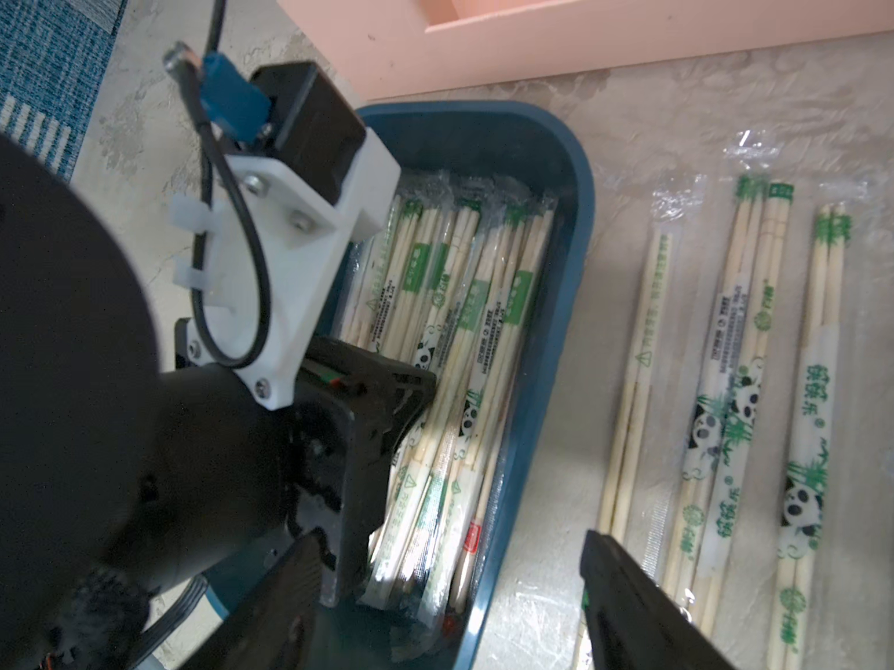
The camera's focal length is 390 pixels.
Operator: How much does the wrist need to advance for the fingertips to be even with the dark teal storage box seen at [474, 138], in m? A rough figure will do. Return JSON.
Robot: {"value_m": 0.15}
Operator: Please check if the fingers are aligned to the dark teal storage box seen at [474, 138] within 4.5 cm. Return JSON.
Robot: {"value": false}
